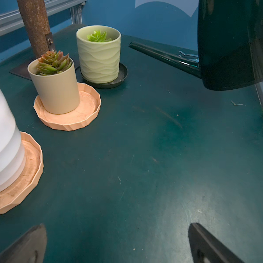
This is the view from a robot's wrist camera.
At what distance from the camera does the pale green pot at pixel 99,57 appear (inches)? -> approx. 13.2 inches
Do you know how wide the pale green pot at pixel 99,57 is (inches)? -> approx. 3.9 inches
